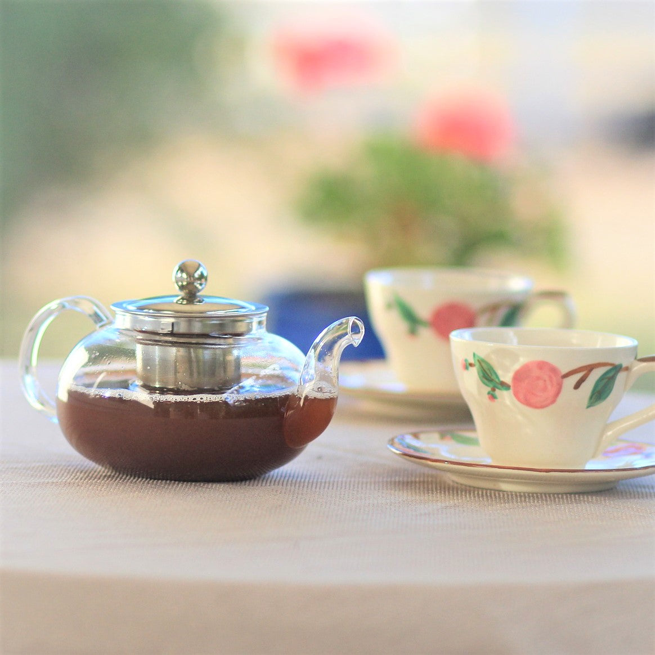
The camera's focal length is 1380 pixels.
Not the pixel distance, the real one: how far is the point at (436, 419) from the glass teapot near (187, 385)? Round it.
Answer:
0.24 m
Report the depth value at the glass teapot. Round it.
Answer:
0.69 m
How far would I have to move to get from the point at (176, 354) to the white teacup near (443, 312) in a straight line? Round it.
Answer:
0.27 m
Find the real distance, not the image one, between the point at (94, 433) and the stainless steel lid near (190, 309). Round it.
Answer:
0.08 m
